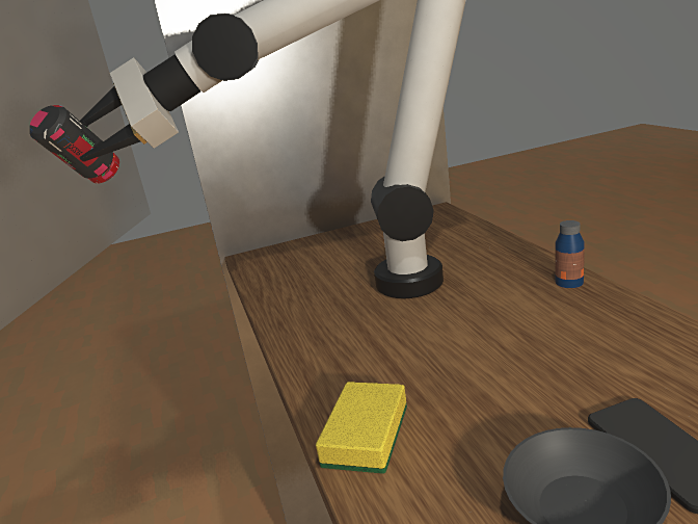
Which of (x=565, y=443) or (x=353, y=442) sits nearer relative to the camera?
(x=565, y=443)

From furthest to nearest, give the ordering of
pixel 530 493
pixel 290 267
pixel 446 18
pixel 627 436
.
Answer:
1. pixel 290 267
2. pixel 446 18
3. pixel 627 436
4. pixel 530 493

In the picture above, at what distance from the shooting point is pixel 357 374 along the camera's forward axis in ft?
2.487

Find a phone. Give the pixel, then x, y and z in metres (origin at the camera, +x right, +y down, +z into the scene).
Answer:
[675,455], at (0.315, 0.187, 0.533)

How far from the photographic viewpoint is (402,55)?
1.240 metres

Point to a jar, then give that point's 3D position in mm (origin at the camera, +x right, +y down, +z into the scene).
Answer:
(72, 142), at (-392, -169, 828)

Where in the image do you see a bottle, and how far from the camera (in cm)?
(569, 256), 86.9 cm

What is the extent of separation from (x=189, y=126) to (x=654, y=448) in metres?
0.975

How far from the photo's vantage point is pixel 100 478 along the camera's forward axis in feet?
6.859

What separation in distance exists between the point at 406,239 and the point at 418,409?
12.44 inches

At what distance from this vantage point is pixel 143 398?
253.1 centimetres

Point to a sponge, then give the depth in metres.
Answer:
(363, 427), 0.607 metres

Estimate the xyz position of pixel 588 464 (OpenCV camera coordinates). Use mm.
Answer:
(232, 195, 538)

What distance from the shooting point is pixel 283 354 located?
0.837 m

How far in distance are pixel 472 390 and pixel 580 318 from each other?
0.227 m

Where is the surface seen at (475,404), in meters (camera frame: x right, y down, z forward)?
(0.149, 0.169, 0.663)

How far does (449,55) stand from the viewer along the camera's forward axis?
2.720ft

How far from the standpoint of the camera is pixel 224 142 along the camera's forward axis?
46.44 inches

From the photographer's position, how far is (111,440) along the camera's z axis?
2.291 m

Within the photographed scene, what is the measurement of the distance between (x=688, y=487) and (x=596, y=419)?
112 millimetres

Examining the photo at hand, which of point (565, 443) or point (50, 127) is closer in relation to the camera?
point (565, 443)
